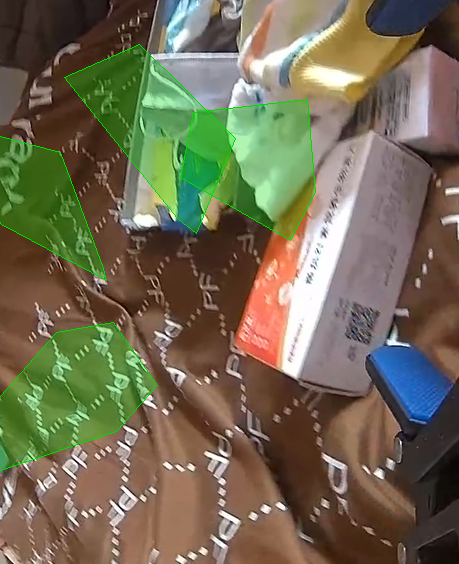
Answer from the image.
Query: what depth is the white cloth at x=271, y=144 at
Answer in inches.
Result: 11.4
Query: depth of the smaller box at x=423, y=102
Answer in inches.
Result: 8.5
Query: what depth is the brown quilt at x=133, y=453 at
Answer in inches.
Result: 16.7
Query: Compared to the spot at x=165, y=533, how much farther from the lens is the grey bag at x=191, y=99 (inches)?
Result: 2.4
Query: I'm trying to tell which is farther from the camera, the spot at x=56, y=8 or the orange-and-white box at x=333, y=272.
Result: spot at x=56, y=8
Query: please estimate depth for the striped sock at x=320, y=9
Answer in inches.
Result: 8.7
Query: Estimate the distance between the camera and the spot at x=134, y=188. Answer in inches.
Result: 22.1
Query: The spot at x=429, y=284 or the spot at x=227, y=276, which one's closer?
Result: spot at x=429, y=284
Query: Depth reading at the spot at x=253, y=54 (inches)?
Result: 10.5
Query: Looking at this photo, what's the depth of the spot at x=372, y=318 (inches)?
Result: 9.1
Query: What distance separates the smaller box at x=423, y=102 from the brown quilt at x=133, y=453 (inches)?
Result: 14.7
